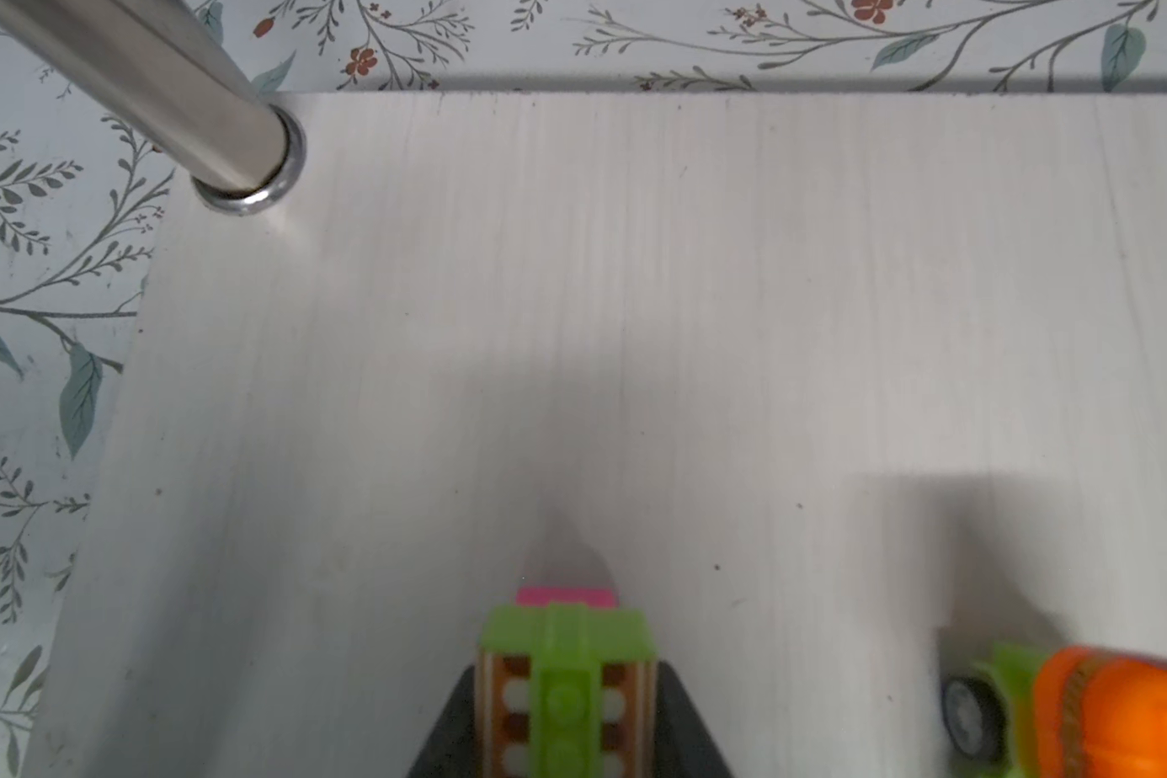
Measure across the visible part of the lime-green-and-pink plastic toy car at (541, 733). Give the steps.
Actual size ≈ 2.4 cm
Edge pixels: (478, 733), (653, 735)
Size in the image = √((653 − 478)² + (735 − 733)²) = 175 px
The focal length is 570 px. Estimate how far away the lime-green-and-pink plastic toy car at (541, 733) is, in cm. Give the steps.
Depth = focal length × actual size / size in the image = 570 × 2.4 / 175 = 7.8 cm
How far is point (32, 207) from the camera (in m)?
0.230
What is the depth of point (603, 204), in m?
0.140
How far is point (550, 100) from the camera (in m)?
0.148
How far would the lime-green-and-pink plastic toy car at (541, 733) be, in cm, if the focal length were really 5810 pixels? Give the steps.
Depth = focal length × actual size / size in the image = 5810 × 2.4 / 175 = 79.7 cm
